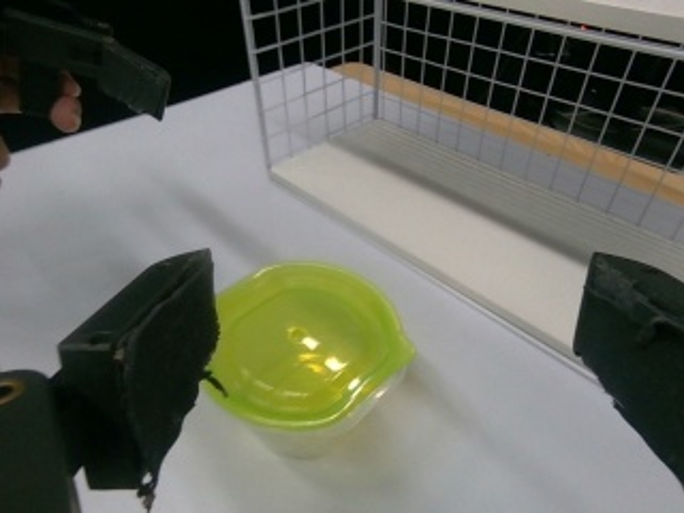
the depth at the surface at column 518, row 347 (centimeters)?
30.3 cm
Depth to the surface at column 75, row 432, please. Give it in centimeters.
6.6 cm
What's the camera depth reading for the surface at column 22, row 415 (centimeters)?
5.6 cm
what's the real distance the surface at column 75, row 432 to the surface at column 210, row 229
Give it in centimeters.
34.9 cm
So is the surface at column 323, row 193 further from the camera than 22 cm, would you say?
yep
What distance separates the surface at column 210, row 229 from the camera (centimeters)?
40.3 cm
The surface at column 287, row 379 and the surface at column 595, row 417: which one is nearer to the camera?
the surface at column 287, row 379
